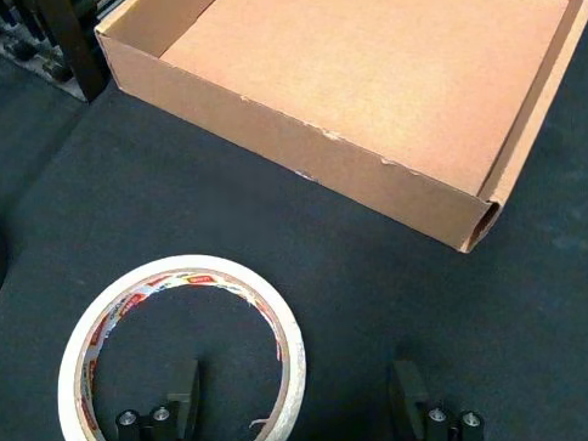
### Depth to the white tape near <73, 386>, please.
6.8 in.

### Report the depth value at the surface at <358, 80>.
10.3 in.

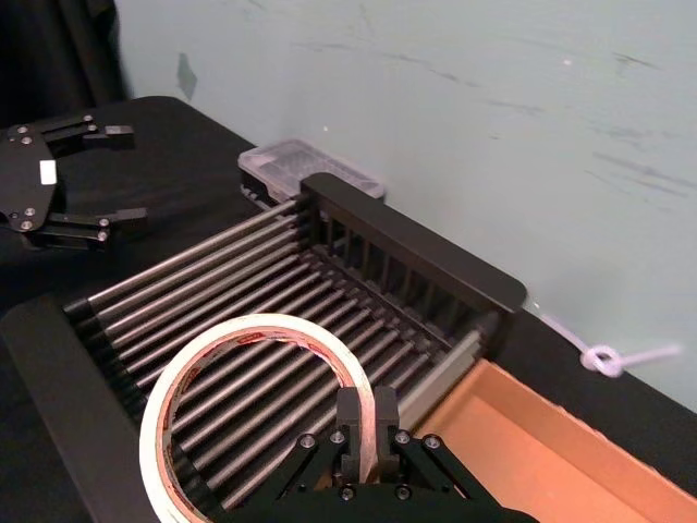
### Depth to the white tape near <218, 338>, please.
7.4 in.

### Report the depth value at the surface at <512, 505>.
10.6 in.

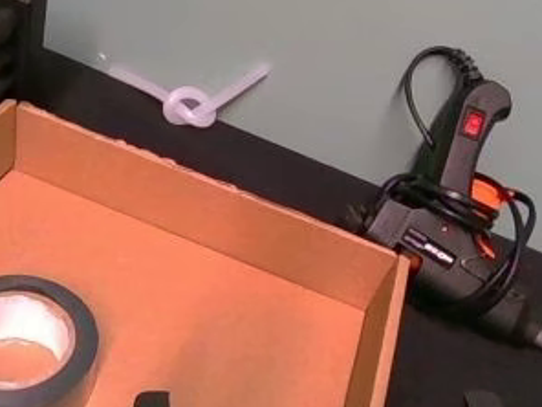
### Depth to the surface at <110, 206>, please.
13.9 in.

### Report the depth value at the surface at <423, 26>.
14.3 in.

